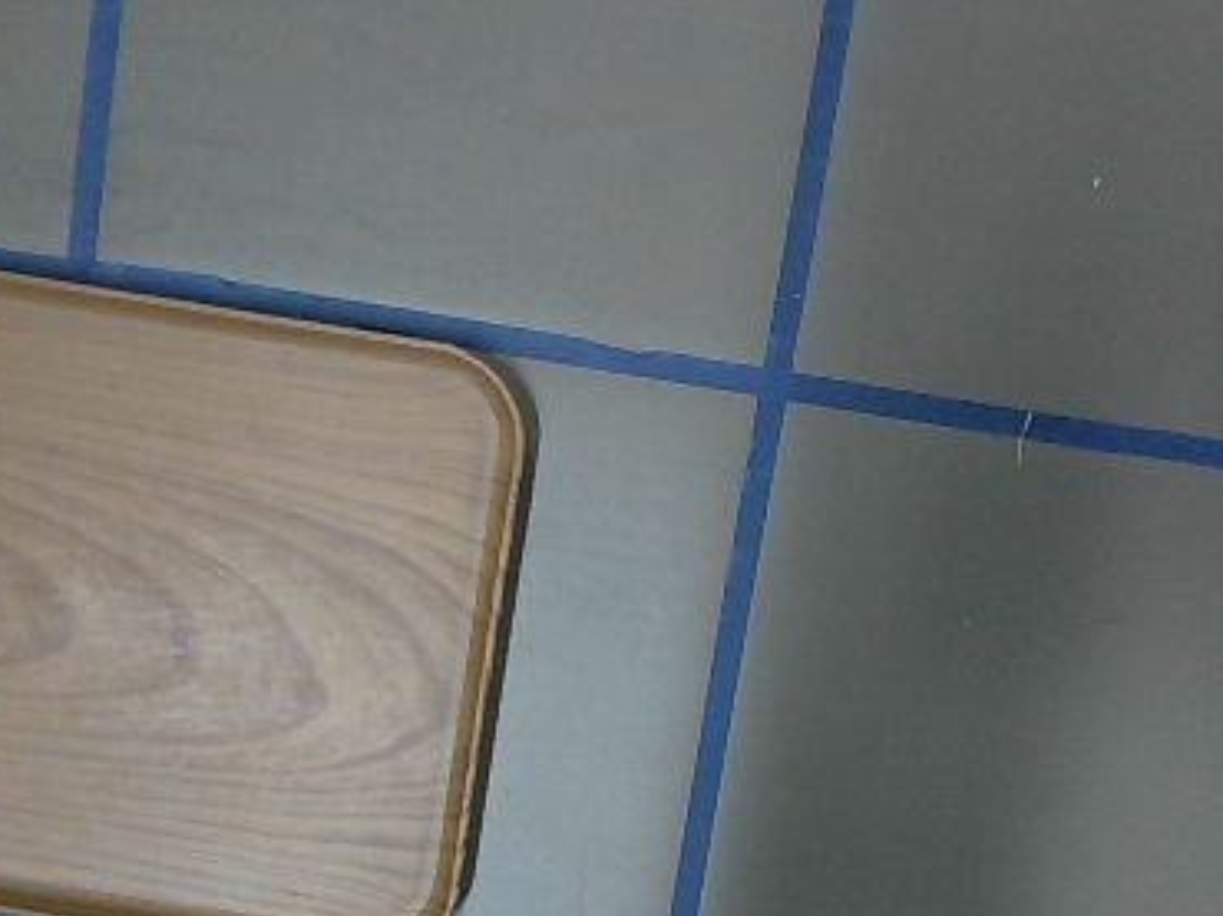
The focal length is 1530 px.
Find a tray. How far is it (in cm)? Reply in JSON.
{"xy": [71, 603], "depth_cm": 53.8}
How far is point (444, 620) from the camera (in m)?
0.537
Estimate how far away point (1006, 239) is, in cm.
52.1
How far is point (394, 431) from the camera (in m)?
0.530
